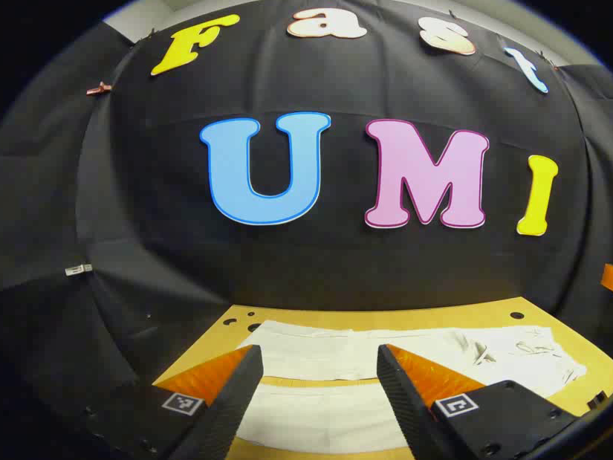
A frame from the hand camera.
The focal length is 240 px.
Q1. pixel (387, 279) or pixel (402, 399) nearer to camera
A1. pixel (402, 399)

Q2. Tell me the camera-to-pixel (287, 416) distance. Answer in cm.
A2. 29.7

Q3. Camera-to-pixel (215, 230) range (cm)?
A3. 64.3

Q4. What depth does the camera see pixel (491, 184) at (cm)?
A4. 51.6

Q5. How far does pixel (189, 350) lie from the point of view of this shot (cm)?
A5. 49.8

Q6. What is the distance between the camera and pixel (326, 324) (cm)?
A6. 65.8

